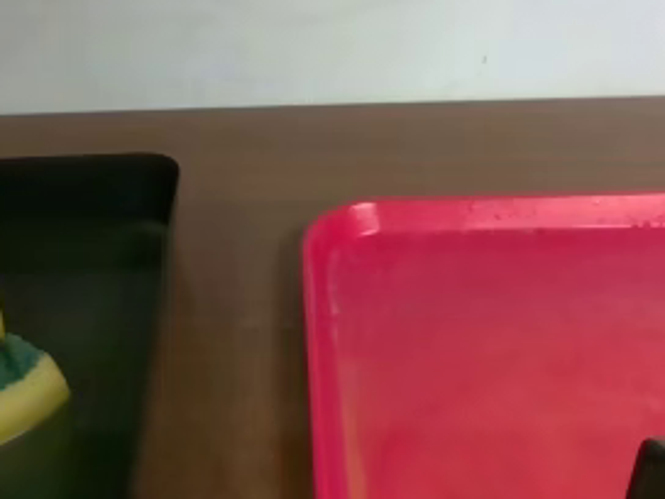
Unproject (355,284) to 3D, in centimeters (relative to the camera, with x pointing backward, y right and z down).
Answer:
(-41.6, 1.1, 1.8)

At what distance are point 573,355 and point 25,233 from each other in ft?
1.007

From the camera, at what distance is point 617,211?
46.8cm

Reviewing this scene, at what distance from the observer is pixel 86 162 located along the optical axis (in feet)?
1.484

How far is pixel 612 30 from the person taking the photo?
60.6cm

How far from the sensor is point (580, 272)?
43.0 centimetres

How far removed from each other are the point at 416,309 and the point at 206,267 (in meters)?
0.116

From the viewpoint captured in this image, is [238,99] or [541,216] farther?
[238,99]

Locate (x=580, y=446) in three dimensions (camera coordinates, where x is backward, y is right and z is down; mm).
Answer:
(-328, 96, 77)

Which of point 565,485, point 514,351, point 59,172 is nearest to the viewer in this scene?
point 565,485

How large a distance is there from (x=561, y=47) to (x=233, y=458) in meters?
0.429

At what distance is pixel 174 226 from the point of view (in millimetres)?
442

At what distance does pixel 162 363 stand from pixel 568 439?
17.7 centimetres

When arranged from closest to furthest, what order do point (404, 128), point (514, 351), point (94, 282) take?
1. point (514, 351)
2. point (94, 282)
3. point (404, 128)

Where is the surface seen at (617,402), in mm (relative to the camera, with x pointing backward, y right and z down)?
(-350, 118, 63)

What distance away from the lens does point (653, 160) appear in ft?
1.767

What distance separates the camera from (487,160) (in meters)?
0.539

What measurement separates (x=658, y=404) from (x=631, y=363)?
26 mm

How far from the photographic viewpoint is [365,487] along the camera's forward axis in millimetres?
308

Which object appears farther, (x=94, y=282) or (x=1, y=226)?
(x=1, y=226)

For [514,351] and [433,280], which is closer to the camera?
[514,351]

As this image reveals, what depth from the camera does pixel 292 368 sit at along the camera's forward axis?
1.199ft

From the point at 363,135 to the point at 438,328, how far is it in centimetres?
22.2
